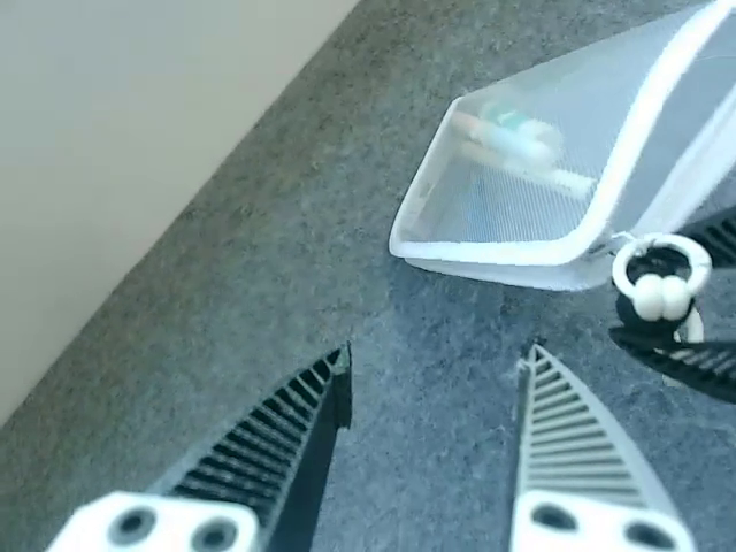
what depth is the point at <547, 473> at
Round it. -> Roughly 8cm.
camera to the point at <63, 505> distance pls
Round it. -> Roughly 45cm.
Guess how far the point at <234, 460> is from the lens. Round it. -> Roughly 9cm.
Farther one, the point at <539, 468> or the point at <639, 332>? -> The point at <639, 332>.
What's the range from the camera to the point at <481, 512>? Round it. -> Roughly 29cm.
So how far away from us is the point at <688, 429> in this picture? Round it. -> Roughly 26cm.
